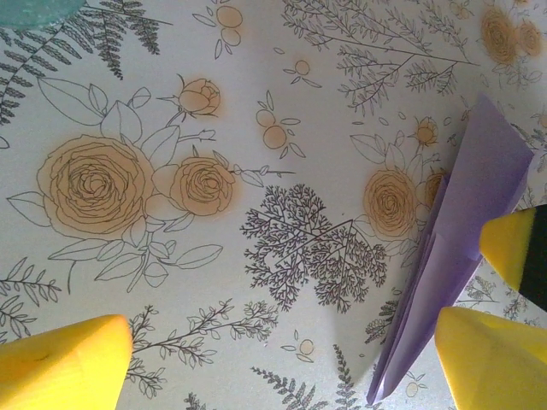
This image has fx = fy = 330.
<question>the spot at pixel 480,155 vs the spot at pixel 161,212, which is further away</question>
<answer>The spot at pixel 480,155</answer>
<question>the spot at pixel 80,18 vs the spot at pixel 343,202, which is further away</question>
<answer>The spot at pixel 343,202</answer>
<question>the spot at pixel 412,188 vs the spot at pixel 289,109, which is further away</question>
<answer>The spot at pixel 412,188</answer>
